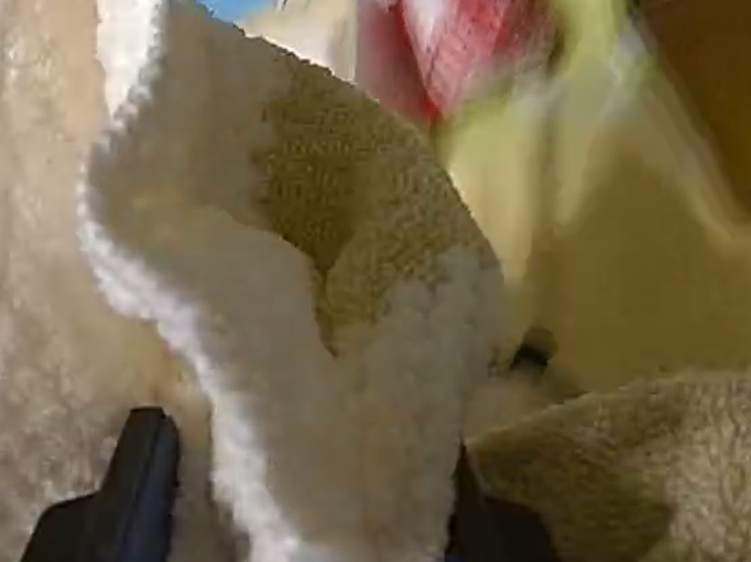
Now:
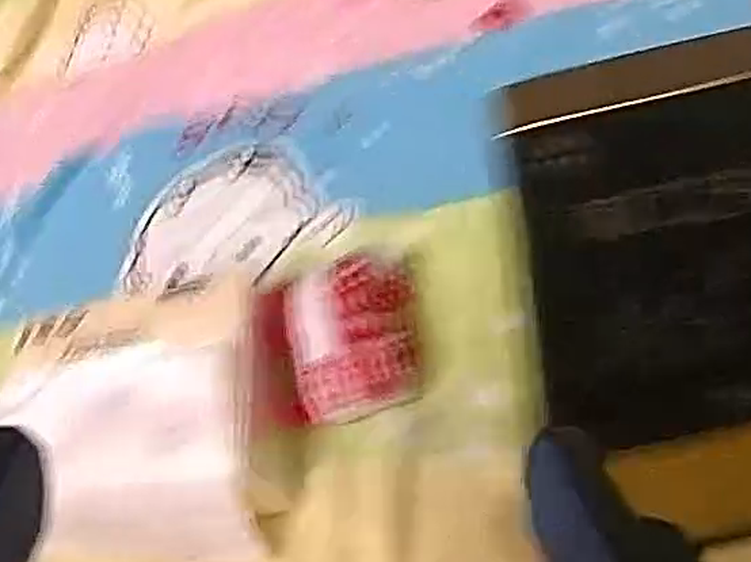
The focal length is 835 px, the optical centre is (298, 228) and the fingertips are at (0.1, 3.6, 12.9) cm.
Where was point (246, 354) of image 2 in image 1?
[357, 33]
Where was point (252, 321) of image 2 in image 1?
[364, 11]
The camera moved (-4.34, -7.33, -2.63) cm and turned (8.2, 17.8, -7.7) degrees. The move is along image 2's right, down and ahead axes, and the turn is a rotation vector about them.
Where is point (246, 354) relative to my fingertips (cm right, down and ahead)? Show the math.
In image 1: (357, 33)
Lens distortion: small
Corrected for the turn = (357, 33) rotated by (-8.2, -17.8, 7.7) degrees = (114, 145)
Disparity in y = 145 - 354 = -209 px
Pixels from centre = 145 - 228 = -83 px
Depth = (focal length * move down - pixels from centre * move ahead) / disparity = (835 * (-7.33) - (-83) * (-2.63)) / (-209) = (-6120.55 - 218.29) / (-209) = -6338.84 / (-209) = 30.3 cm
Right of the camera = (x - centre x) * depth / focal length = (246 - 298) * 30.3 / 835 = -1.9 cm
Down from the camera = (y - centre y) * depth / focal length = (354 - 228) * 30.3 / 835 = 4.6 cm
Offset = (right, down, depth) - fingertips = (-1.9, 4.6, 30.3) - (0.1, 3.6, 12.9) = (-2.0, 1.0, 17.4) cm
Would closing now pinch that exact spot? no
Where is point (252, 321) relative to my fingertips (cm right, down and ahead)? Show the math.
In image 1: (364, 11)
Lens distortion: small
Corrected for the turn = (364, 11) rotated by (-8.2, -17.8, 7.7) degrees = (124, 126)
Disparity in y = 126 - 321 = -195 px
Pixels from centre = 126 - 228 = -102 px
Depth = (focal length * move down - pixels from centre * move ahead) / disparity = (835 * (-7.33) - (-102) * (-2.63)) / (-195) = (-6120.55 - 268.26) / (-195) = -6388.81 / (-195) = 32.8 cm
Right of the camera = (x - centre x) * depth / focal length = (252 - 298) * 32.8 / 835 = -1.8 cm
Down from the camera = (y - centre y) * depth / focal length = (321 - 228) * 32.8 / 835 = 3.7 cm
Offset = (right, down, depth) - fingertips = (-1.8, 3.7, 32.8) - (0.1, 3.6, 12.9) = (-1.9, 0.1, 19.9) cm
Would closing now pinch that exact spot? no
